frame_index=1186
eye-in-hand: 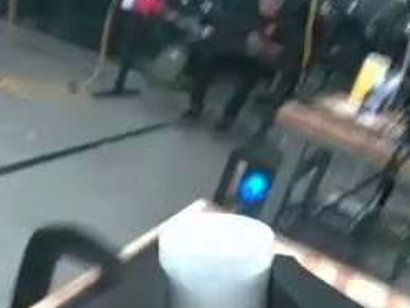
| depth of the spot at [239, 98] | 4.05 m |
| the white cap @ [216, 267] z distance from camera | 0.09 m |
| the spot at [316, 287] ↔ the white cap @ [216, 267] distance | 0.02 m |
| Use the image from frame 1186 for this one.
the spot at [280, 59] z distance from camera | 3.78 m |
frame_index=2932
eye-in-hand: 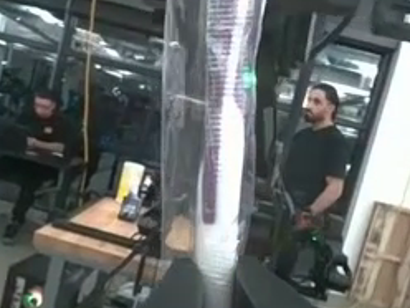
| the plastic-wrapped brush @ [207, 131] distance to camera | 0.10 m |
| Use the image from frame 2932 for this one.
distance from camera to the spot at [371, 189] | 4.48 m |
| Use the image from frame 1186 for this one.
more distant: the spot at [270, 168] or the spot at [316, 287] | the spot at [270, 168] |
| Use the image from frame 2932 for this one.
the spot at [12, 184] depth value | 4.17 m |
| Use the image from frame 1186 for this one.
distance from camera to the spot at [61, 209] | 2.38 m |
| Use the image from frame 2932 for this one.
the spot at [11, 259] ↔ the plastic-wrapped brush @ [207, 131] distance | 4.02 m |
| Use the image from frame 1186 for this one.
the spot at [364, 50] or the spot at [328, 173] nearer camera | the spot at [328, 173] |
